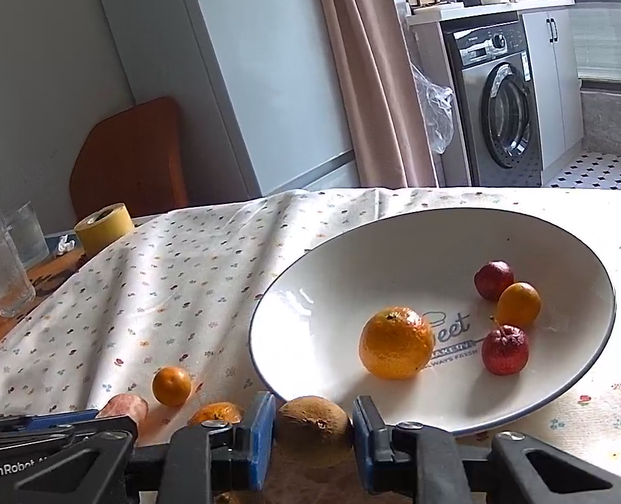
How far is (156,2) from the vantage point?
3.270ft

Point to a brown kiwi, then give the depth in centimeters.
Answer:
(314, 430), 11.4 centimeters

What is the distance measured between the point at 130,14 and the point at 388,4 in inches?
27.92

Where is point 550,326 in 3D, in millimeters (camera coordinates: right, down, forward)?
(132, 39, 229)

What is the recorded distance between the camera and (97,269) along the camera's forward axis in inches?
20.00

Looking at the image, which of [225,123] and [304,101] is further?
[304,101]

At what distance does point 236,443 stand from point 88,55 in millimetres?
1459

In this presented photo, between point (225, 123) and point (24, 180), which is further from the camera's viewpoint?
point (24, 180)

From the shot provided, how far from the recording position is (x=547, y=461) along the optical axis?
7.3 centimetres

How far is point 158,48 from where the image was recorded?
1.095m

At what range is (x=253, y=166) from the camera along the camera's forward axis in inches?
42.01

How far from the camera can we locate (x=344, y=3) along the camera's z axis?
109.3cm

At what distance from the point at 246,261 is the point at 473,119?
1389 millimetres

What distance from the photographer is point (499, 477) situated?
0.075m

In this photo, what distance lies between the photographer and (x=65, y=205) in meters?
1.273

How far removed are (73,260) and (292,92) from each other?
69.6 centimetres

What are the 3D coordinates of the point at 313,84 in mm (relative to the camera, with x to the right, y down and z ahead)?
(7, -428, 1136)

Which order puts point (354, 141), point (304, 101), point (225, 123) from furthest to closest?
point (354, 141) → point (304, 101) → point (225, 123)

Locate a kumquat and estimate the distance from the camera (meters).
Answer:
(518, 305), 0.237 meters
